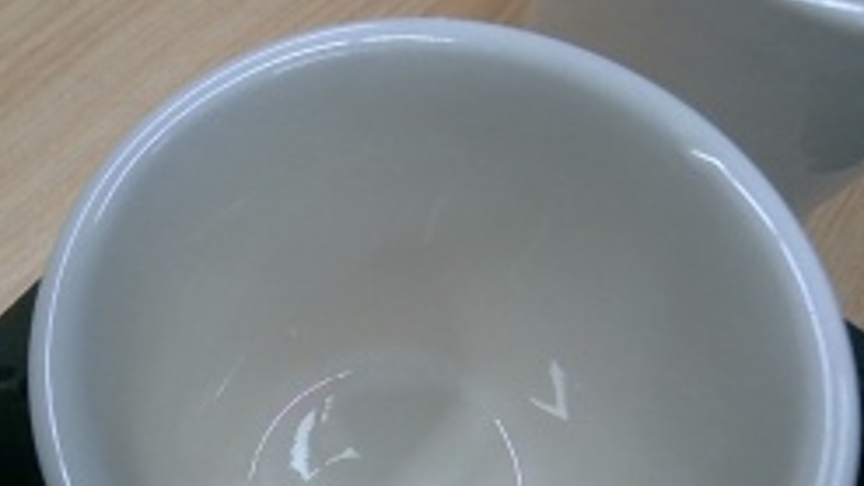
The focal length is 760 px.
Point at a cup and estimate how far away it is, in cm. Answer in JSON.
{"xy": [442, 393], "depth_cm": 10.3}
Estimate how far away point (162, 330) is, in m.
0.086
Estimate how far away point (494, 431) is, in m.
0.101
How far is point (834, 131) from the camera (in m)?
0.100
